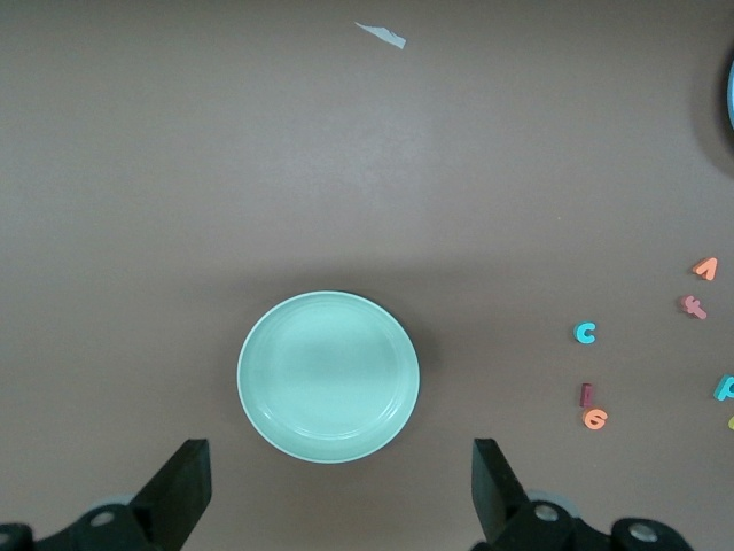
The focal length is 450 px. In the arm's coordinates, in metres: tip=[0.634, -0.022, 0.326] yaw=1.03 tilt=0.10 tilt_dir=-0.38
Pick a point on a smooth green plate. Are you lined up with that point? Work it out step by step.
Smooth green plate: pixel (329, 379)
Where the gripper would land: (356, 280)
Gap right in the image ≈ -0.033 m
Gap up in the image ≈ -0.112 m
Image right, in the arm's axes = (cos(yaw), sin(yaw)) = (cos(1.03), sin(1.03)) = (0.515, 0.857)
Image up, in the arm's axes = (-sin(yaw), cos(yaw)) = (-0.857, 0.515)
Move = gap right * image right + gap up * image up = -0.033 * (0.515, 0.857) + (-0.112) * (-0.857, 0.515) = (0.079, -0.086) m
Target = tip + move = (0.634, -0.022) + (0.079, -0.086) = (0.713, -0.108) m
Distance to move = sqrt(0.079^2 + (-0.086)^2) = 0.117 m
Lined up (within 0.02 m)? 0.117 >= 0.02, so no
